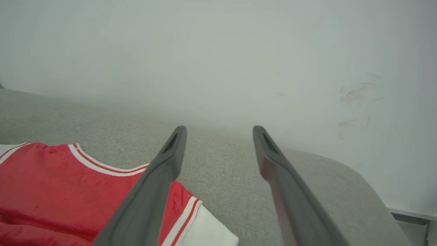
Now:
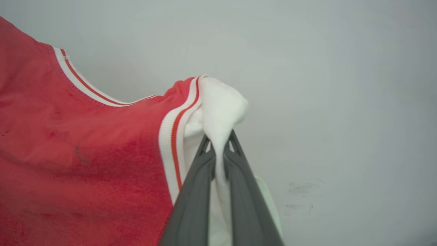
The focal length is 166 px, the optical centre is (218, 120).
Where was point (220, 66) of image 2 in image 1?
out of view
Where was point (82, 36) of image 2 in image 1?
out of view
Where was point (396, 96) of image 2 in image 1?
out of view
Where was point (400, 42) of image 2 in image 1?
out of view
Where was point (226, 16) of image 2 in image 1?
out of view
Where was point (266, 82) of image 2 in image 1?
out of view
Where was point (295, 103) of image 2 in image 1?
out of view
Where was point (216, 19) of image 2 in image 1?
out of view
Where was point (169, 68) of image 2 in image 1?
out of view
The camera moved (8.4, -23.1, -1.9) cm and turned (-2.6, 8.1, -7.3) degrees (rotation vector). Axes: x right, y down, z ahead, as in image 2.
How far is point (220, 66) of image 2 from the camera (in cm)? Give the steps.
In image 1: out of view, so can't triangulate
Estimated depth: about 36.2 cm
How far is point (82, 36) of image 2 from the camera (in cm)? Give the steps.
In image 1: out of view, so can't triangulate
Estimated depth: about 36.3 cm
